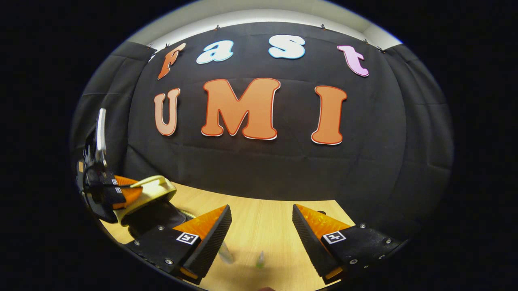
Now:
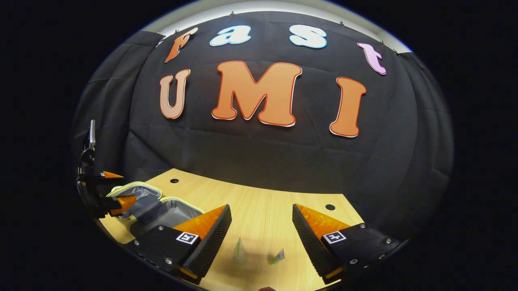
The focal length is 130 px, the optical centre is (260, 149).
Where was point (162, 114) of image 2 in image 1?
[158, 131]
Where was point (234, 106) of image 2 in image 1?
[221, 123]
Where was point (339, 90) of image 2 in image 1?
[318, 99]
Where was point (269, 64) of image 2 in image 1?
[249, 80]
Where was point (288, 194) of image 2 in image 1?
[278, 203]
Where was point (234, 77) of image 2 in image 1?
[218, 95]
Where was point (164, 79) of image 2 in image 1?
[158, 97]
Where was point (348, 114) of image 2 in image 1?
[329, 122]
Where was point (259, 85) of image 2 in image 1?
[241, 102]
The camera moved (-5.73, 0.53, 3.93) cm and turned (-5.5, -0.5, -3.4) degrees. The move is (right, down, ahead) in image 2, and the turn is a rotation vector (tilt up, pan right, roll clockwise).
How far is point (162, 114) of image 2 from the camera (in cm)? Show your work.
Match in image 1: (158, 131)
Lens distortion: too large to triangulate
Estimated depth: about 59.2 cm
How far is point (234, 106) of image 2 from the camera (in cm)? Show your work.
Match in image 1: (221, 123)
Lens distortion: too large to triangulate
Estimated depth: about 51.4 cm
